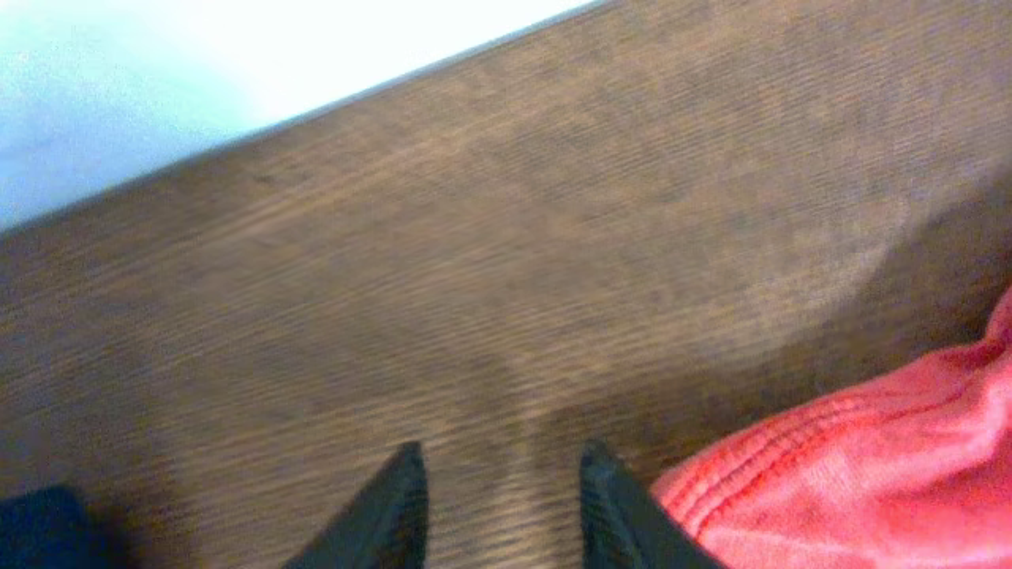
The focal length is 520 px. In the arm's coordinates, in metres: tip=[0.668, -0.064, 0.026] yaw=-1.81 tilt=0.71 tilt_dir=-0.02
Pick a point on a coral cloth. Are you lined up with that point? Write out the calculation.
Coral cloth: at (862, 482)
Spot straight below the gripper: (525, 454)
Gap right in the picture ≈ 0.063 m
Gap up in the picture ≈ -0.002 m
Picture right, in the arm's axes = (cos(yaw), sin(yaw)) = (cos(-1.81), sin(-1.81)) = (-0.237, -0.972)
Picture up, in the arm's axes = (-sin(yaw), cos(yaw)) = (0.972, -0.237)
Move = gap right · picture right + gap up · picture up = 0.063 · (-0.237, -0.972) + (-0.002) · (0.972, -0.237) = (-0.017, -0.061) m
Target = tip + move = (0.668, -0.064) + (-0.017, -0.061) = (0.651, -0.125) m
Distance to move = √((-0.017)² + (-0.061)²) = 0.063 m
Lined up (within 0.02 m)? 0.063 ≥ 0.02, so no
